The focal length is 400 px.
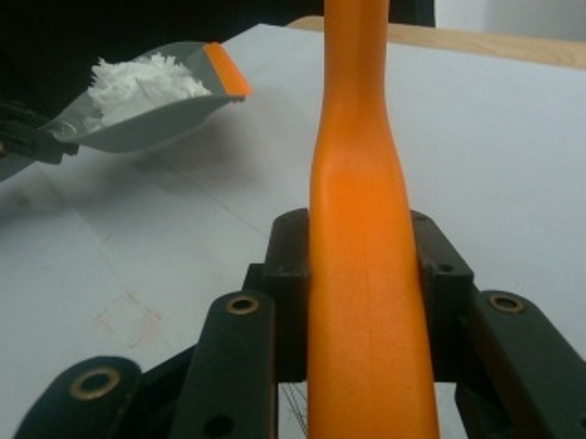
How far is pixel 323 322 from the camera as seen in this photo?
0.249ft

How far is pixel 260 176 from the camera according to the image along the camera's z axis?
0.336 metres

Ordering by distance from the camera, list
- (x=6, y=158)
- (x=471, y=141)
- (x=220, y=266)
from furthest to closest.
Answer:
1. (x=6, y=158)
2. (x=471, y=141)
3. (x=220, y=266)

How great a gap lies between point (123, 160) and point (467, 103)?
33.8cm

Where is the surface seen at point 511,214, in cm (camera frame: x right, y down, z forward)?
(13.6, -0.3, 24.0)

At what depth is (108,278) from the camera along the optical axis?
289 mm

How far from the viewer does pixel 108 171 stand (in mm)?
406

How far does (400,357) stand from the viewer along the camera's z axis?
2.78 inches

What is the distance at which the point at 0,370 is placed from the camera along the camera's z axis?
25.3 cm

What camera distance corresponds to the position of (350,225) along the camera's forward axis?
0.287 ft

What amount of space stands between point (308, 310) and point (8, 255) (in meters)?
0.356

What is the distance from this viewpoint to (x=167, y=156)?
400 millimetres

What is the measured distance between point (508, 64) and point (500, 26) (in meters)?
1.529

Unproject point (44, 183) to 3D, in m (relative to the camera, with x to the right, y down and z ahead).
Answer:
(-0.253, -0.037, 0.418)

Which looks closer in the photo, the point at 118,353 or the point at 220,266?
the point at 118,353

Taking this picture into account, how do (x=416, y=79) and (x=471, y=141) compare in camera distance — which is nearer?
(x=471, y=141)

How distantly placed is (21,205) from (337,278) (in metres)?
0.418

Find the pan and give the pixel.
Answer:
(147, 105)
